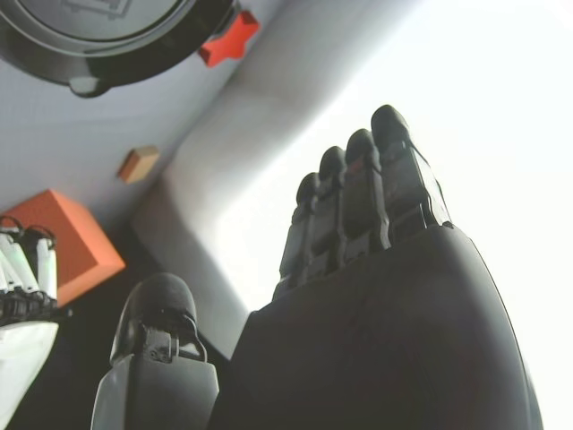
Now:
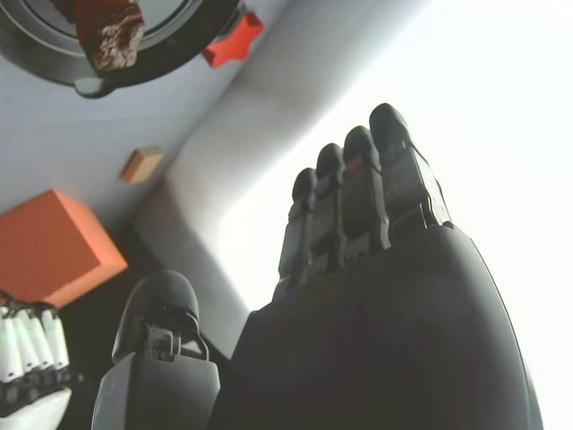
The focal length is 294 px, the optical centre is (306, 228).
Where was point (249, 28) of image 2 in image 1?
[244, 26]
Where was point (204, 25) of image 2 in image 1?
[199, 24]
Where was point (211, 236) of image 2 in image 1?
[209, 235]
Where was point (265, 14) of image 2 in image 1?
[260, 12]
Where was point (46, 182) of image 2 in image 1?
[42, 182]
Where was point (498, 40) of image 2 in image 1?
[493, 38]
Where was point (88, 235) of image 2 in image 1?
[85, 235]
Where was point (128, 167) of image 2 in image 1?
[125, 167]
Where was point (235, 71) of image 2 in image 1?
[231, 69]
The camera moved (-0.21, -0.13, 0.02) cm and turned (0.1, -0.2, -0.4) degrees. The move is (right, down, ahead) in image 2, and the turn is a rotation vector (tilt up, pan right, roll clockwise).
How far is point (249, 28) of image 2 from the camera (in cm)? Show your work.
In image 1: (244, 26)
Lens distortion: small
With the camera's turn undone = (244, 26) rotated by (-0.1, 0.2, 0.4) degrees = (247, 26)
Disparity in x = 247 − 249 = -2 px, too small to triangulate
Depth by eye ≈ 26.4 cm
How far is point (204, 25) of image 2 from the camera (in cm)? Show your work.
In image 1: (199, 24)
Lens distortion: small
With the camera's turn undone = (199, 24) rotated by (-0.1, 0.2, 0.4) degrees = (202, 24)
Disparity in x = 202 − 204 = -2 px, too small to triangulate
Depth by eye ≈ 23.3 cm
